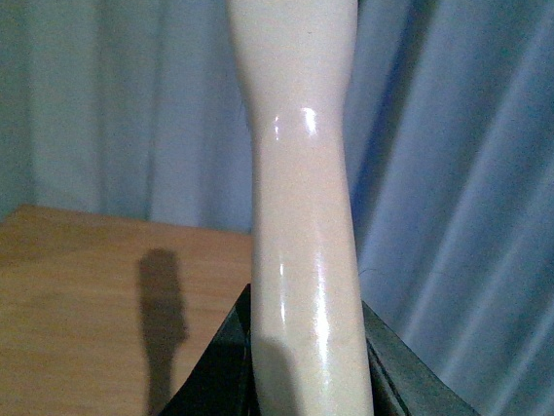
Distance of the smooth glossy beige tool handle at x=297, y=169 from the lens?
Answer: It's about 3 inches away.
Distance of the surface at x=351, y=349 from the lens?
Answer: It's about 3 inches away.
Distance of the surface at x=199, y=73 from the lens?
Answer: It's about 24 inches away.
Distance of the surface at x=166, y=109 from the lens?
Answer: It's about 25 inches away.
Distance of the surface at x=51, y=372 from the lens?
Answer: It's about 15 inches away.
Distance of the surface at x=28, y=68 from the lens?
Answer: It's about 22 inches away.
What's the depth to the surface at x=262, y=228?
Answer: Roughly 3 inches from the viewpoint.
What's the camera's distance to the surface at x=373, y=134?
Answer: It's 27 inches away.
